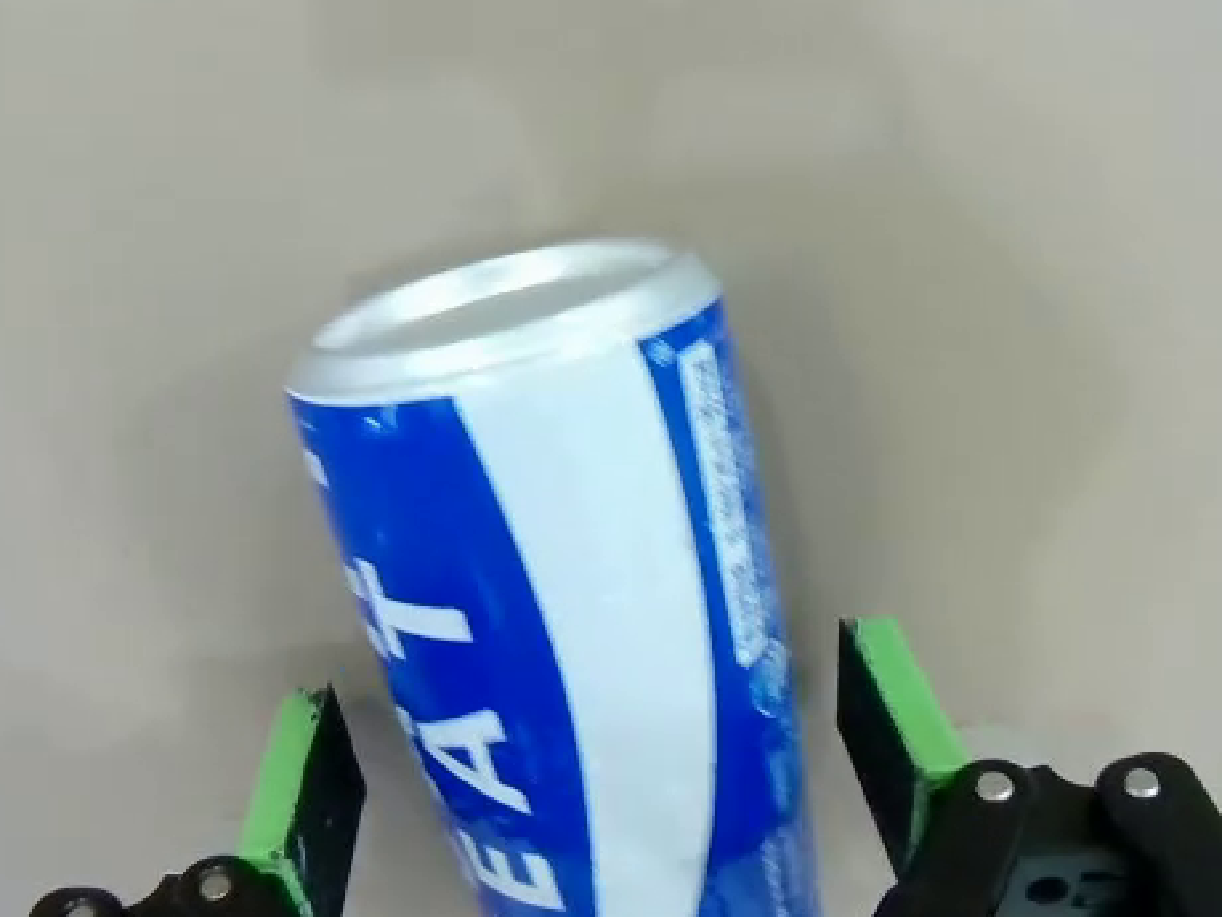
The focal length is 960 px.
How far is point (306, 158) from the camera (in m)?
0.136
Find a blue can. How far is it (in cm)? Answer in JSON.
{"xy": [524, 421], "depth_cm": 9.2}
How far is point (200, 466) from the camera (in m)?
0.149
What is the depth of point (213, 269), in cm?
14.0
